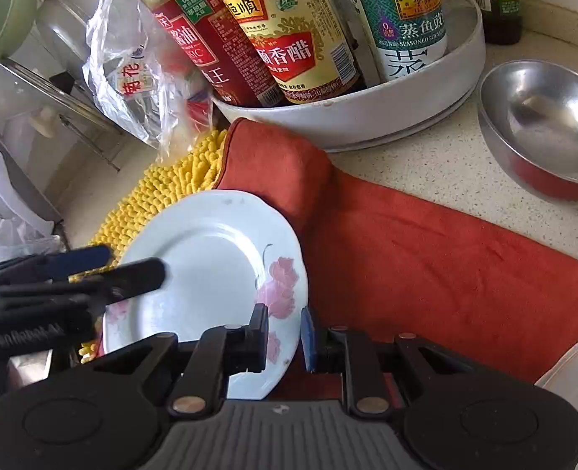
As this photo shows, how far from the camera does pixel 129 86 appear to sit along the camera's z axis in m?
0.213

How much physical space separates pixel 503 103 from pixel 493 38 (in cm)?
17.2

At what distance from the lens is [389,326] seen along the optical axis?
169 mm

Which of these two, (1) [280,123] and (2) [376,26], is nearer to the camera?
(2) [376,26]

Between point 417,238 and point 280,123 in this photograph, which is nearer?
point 417,238

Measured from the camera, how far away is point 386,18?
15.6 cm

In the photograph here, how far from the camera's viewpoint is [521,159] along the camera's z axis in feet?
0.419

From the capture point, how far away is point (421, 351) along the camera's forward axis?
0.081 meters

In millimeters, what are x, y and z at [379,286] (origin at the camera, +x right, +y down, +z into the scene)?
(55, 31, 183)

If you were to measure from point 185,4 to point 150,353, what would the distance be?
0.704 feet

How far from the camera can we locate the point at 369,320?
17.6 centimetres

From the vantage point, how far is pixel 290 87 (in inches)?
8.34

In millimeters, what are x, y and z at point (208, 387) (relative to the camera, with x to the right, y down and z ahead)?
(-18, 34, 62)

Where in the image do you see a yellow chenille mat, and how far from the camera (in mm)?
(178, 184), 310 mm

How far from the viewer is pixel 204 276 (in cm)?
19.1

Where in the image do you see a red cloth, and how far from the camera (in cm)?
[425,267], 17.6 cm

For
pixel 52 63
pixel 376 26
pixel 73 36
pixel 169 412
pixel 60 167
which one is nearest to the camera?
pixel 169 412

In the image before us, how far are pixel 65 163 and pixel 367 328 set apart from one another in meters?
0.666

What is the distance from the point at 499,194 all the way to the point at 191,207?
0.212 m
